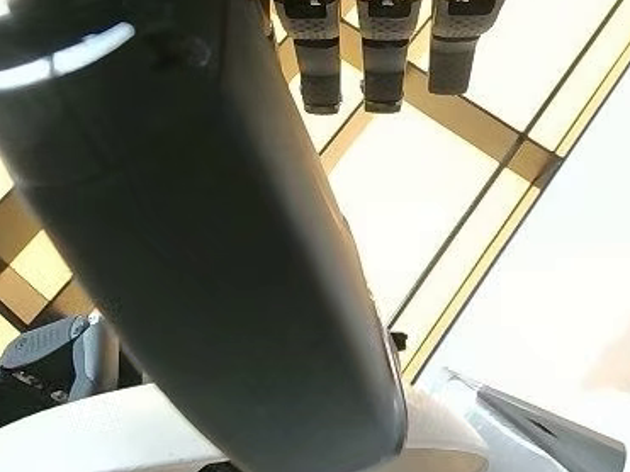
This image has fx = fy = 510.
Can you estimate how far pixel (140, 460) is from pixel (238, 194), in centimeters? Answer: 8.9 centimeters.
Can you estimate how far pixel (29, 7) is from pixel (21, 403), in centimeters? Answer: 20.2 centimeters.
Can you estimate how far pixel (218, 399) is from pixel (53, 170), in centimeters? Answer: 3.8 centimeters.
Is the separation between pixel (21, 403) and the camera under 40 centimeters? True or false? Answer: True.
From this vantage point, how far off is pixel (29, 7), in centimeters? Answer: 4.5 centimeters.
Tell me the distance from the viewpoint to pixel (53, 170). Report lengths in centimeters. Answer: 4.7 centimeters.
